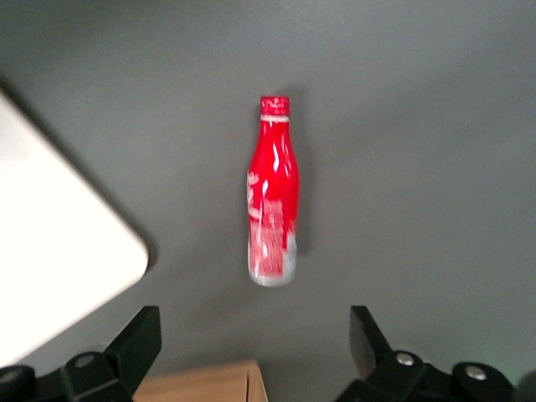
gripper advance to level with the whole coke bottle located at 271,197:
16 cm.
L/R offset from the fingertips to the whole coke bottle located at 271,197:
1 cm right.
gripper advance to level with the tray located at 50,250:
20 cm.
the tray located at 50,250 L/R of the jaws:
Left.
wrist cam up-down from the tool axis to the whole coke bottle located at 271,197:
4 cm up.
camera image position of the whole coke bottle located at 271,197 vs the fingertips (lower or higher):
Higher.
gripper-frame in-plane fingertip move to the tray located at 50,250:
24 cm left, 3 cm down.
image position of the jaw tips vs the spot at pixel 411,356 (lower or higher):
Higher.
